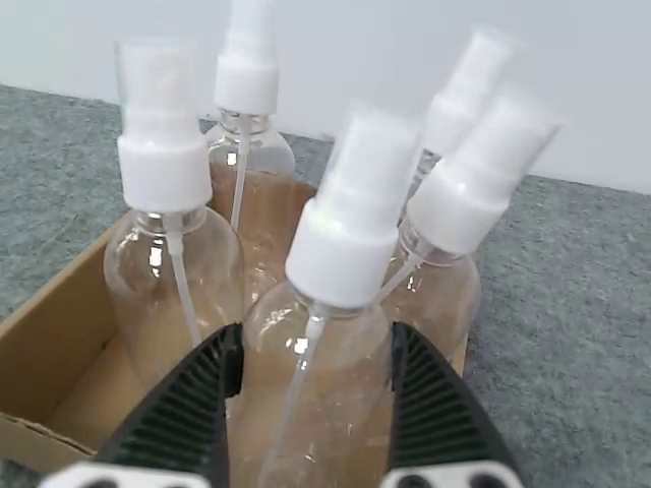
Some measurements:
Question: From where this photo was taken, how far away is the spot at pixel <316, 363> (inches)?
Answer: 4.2 in

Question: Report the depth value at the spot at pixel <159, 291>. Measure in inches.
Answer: 5.5 in

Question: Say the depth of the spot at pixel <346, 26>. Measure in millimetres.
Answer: 343 mm

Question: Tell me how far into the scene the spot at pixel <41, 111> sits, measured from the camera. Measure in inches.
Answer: 14.7 in

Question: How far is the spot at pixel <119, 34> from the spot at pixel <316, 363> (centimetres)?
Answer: 36.2 cm

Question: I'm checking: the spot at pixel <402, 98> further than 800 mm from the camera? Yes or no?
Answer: no

